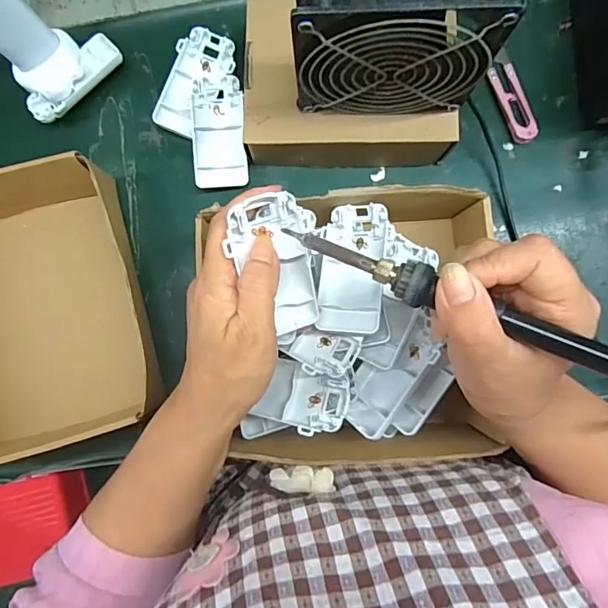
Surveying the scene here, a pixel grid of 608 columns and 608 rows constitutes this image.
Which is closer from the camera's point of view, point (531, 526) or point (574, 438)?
point (531, 526)

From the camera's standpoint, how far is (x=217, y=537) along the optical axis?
272mm

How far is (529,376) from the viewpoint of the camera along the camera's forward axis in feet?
0.824

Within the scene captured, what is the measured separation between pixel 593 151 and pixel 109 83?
428 mm

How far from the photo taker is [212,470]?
1.017ft

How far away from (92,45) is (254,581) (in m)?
0.437

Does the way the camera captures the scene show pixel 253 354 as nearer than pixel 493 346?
No

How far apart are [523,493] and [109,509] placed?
0.247 meters

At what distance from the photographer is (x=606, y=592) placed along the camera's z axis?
0.768ft

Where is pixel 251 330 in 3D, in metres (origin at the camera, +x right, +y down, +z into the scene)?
(-0.031, 0.014, 0.264)

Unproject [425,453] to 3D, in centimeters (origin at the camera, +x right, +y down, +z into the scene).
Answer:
(8.1, 10.1, 34.5)

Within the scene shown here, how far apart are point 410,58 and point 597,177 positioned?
0.759 ft

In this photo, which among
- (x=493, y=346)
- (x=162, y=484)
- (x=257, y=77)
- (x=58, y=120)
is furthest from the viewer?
(x=58, y=120)

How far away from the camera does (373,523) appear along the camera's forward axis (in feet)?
0.871

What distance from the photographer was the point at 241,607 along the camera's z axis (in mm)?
231

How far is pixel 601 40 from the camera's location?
0.381 meters

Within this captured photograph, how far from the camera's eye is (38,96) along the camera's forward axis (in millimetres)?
389

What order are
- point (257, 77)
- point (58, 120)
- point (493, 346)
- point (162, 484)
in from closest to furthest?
1. point (493, 346)
2. point (162, 484)
3. point (257, 77)
4. point (58, 120)

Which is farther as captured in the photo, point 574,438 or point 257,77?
point 257,77

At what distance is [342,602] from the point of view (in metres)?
0.238

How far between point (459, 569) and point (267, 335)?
0.144 m

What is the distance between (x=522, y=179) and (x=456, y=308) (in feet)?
0.783

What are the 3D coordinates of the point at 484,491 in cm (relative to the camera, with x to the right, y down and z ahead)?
(9.7, 10.2, 28.3)
